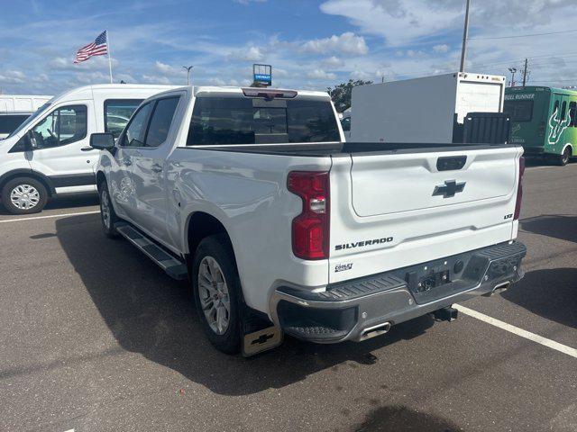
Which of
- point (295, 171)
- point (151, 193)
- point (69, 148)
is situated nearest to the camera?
point (295, 171)

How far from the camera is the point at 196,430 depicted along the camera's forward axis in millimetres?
2711

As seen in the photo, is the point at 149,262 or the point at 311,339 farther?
the point at 149,262

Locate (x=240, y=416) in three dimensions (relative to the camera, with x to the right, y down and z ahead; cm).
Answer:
(-30, 124, 284)

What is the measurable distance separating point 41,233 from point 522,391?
23.6 ft

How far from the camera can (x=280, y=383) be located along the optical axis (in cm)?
318

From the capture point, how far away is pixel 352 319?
8.48 ft

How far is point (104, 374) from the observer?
130 inches

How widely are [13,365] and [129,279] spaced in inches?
72.4

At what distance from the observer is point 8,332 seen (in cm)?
396

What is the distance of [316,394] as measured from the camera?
3.06 meters

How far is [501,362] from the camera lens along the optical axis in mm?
3434

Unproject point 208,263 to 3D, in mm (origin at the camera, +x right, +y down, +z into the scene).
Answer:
(-618, 367, 3545)

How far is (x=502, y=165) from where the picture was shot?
11.0 ft

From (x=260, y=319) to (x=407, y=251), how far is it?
112 cm

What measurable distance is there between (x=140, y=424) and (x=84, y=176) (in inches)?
300

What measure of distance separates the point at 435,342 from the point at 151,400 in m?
2.24

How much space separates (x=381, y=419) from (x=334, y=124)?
324cm

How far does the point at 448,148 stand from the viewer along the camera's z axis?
10.1ft

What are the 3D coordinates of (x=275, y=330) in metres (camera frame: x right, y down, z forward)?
(-0.09, 0.83, 3.31)

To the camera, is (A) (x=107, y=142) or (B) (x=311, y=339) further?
(A) (x=107, y=142)

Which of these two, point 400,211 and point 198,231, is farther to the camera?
point 198,231

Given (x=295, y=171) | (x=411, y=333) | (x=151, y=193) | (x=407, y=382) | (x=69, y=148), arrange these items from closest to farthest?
(x=295, y=171) → (x=407, y=382) → (x=411, y=333) → (x=151, y=193) → (x=69, y=148)
